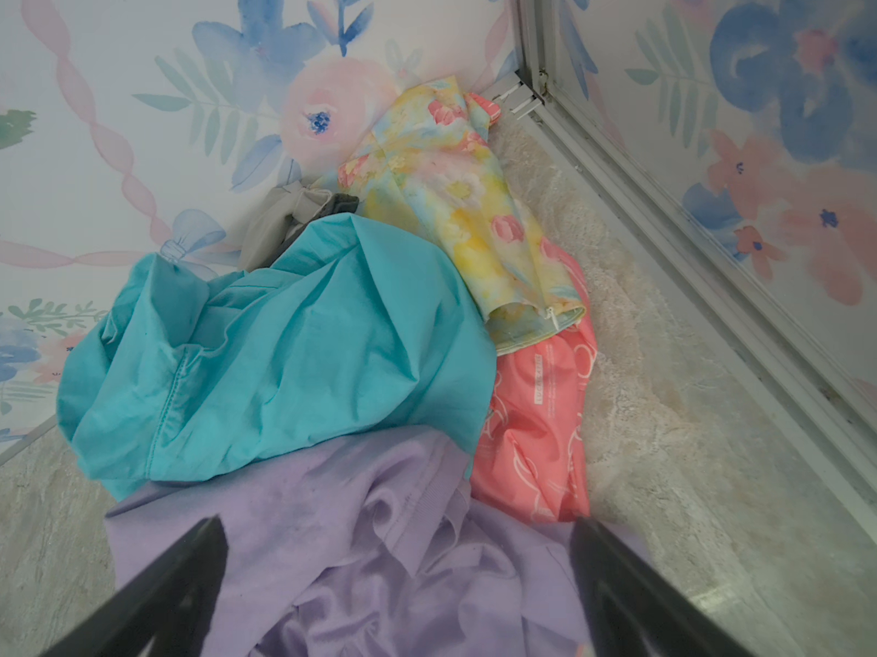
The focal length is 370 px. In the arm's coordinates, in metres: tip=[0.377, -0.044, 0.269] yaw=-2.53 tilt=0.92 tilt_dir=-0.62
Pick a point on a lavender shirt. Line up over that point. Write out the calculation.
Lavender shirt: at (355, 540)
Going straight down, the gripper lands at: (508, 503)
Offset right in the image: about -0.091 m
Offset up in the image: about -0.020 m
Image right, in the arm's axes = (cos(yaw), sin(yaw)) = (cos(-2.53), sin(-2.53)) = (-0.819, -0.574)
Image up, in the arm's axes = (-sin(yaw), cos(yaw)) = (0.574, -0.819)
Move = offset right * image right + offset up * image up = -0.091 * (-0.819, -0.574) + (-0.020) * (0.574, -0.819) = (0.063, 0.069) m
Target = tip + move = (0.377, -0.044) + (0.063, 0.069) = (0.440, 0.025) m
Length of the move = sqrt(0.063^2 + 0.069^2) = 0.093 m
Lined up already (within 0.02 m)? 0.093 >= 0.02, so no
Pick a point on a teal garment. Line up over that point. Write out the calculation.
Teal garment: at (286, 354)
Going straight down, the gripper lands at: (508, 503)
Offset right in the image: about -0.115 m
Offset up in the image: about 0.087 m
Image right, in the arm's axes = (cos(yaw), sin(yaw)) = (cos(-2.53), sin(-2.53)) = (-0.819, -0.574)
Image up, in the arm's axes = (-sin(yaw), cos(yaw)) = (0.574, -0.819)
Move = offset right * image right + offset up * image up = -0.115 * (-0.819, -0.574) + 0.087 * (0.574, -0.819) = (0.144, -0.005) m
Target = tip + move = (0.377, -0.044) + (0.144, -0.005) = (0.521, -0.049) m
Length of the move = sqrt(0.144^2 + (-0.005)^2) = 0.144 m
Lined up already (within 0.02 m)? 0.144 >= 0.02, so no
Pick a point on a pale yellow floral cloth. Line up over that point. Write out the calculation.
Pale yellow floral cloth: at (447, 188)
Going straight down, the gripper lands at: (508, 503)
Offset right in the image: about -0.016 m
Offset up in the image: about 0.233 m
Image right, in the arm's axes = (cos(yaw), sin(yaw)) = (cos(-2.53), sin(-2.53)) = (-0.819, -0.574)
Image up, in the arm's axes = (-sin(yaw), cos(yaw)) = (0.574, -0.819)
Move = offset right * image right + offset up * image up = -0.016 * (-0.819, -0.574) + 0.233 * (0.574, -0.819) = (0.147, -0.182) m
Target = tip + move = (0.377, -0.044) + (0.147, -0.182) = (0.524, -0.226) m
Length of the move = sqrt(0.147^2 + (-0.182)^2) = 0.234 m
Lined up already (within 0.02 m)? 0.234 >= 0.02, so no
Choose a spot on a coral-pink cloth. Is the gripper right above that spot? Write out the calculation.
Coral-pink cloth: at (530, 431)
Going straight down, the gripper lands at: (508, 503)
Offset right in the image: about 0.023 m
Offset up in the image: about 0.046 m
Image right, in the arm's axes = (cos(yaw), sin(yaw)) = (cos(-2.53), sin(-2.53)) = (-0.819, -0.574)
Image up, in the arm's axes = (-sin(yaw), cos(yaw)) = (0.574, -0.819)
Move = offset right * image right + offset up * image up = 0.023 * (-0.819, -0.574) + 0.046 * (0.574, -0.819) = (0.008, -0.051) m
Target = tip + move = (0.377, -0.044) + (0.008, -0.051) = (0.385, -0.095) m
Length of the move = sqrt(0.008^2 + (-0.051)^2) = 0.052 m
Lined up (within 0.02 m)? 0.052 >= 0.02, so no
